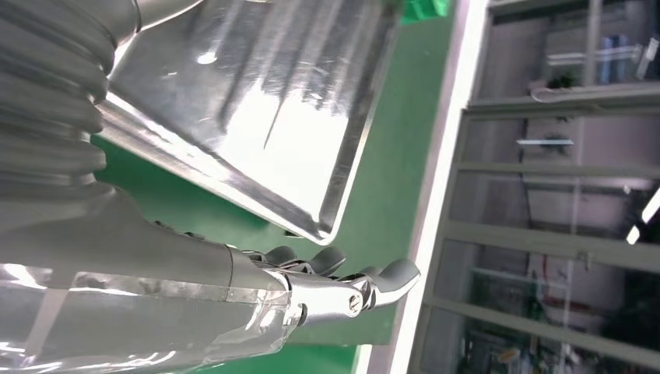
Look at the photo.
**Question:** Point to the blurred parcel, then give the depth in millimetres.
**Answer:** The camera can't see the blurred parcel from here.

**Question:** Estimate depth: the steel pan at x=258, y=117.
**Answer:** It's about 256 mm away.

